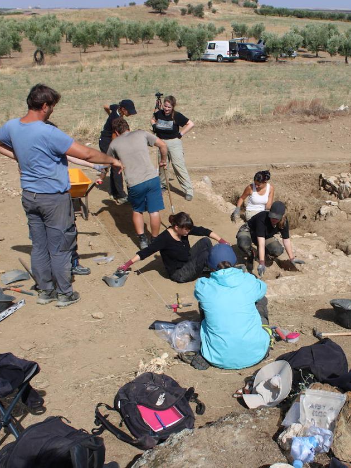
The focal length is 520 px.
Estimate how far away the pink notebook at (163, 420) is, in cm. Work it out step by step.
Endpoints: (140, 415), (184, 417)
Real span ~ 31.1 cm
Span in pixels = sqrt((184 - 140)**2 + (417 - 415)**2) = 44 px
Distance = focal length * real span / span in pixels = 520 * 31.1 / 44 = 367.5 cm
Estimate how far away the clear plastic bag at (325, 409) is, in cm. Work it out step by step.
Endpoints: (299, 399), (346, 399)
Real span ~ 32.9 cm
Span in pixels = 346 - 299 = 47 px
Distance = focal length * real span / span in pixels = 520 * 32.9 / 47 = 364.0 cm
